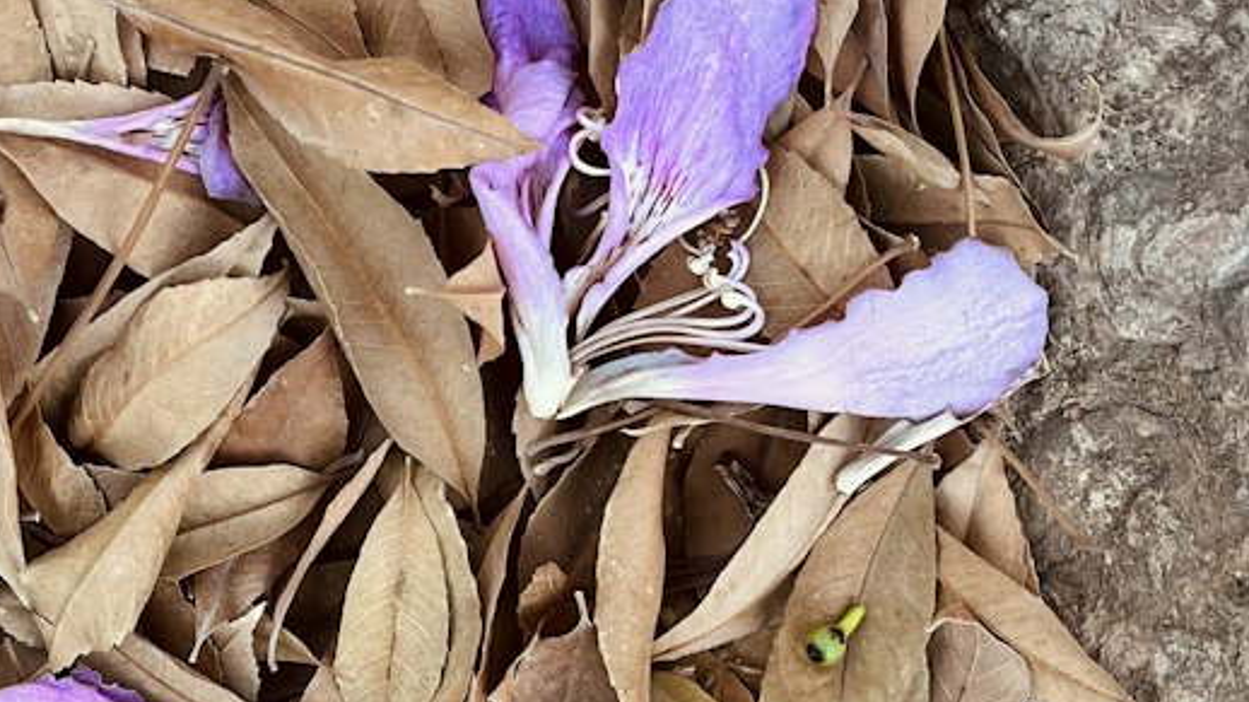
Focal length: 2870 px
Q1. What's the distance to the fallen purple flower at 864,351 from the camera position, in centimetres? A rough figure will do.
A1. 36

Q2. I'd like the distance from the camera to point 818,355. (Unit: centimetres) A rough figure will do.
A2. 37

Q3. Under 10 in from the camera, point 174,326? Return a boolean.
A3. False

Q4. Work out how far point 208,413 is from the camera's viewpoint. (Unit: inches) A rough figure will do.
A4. 15

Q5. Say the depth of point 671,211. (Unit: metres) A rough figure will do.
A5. 0.36

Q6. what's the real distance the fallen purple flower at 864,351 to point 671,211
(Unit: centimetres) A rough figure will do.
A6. 3

